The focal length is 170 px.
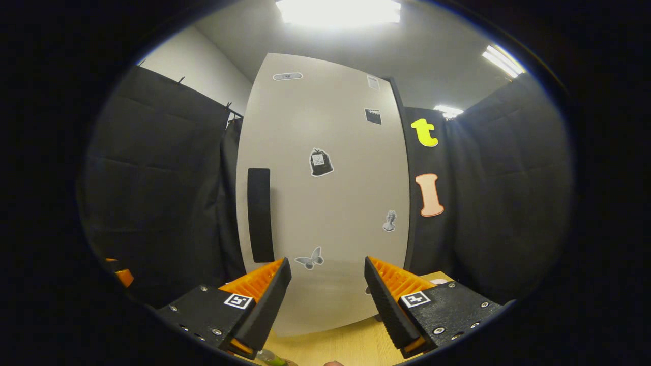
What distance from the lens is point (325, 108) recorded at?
11.12 inches

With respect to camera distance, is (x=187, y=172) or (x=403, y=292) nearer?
(x=403, y=292)

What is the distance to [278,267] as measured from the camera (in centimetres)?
13.0

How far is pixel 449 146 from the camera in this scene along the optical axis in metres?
0.902

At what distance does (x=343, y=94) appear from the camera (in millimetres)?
300

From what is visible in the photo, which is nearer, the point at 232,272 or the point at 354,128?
the point at 354,128

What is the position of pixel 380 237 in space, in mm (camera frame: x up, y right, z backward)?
(-116, 109, -302)

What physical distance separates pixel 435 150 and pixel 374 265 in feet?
3.685

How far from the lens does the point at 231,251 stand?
0.753 metres

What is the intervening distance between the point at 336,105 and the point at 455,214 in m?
1.022

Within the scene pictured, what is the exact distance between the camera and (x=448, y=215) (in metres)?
0.804

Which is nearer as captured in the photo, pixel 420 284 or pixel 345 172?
pixel 420 284

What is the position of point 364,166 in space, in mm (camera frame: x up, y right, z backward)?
(44, 72, -300)

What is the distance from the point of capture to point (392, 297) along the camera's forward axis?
74mm

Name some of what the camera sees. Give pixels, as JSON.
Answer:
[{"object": "dark upright handle", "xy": [260, 214]}, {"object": "pale cabinet door", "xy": [325, 203]}]

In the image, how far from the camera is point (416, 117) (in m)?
1.003

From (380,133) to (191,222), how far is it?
1.101 meters

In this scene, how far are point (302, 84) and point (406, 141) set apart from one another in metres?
0.280
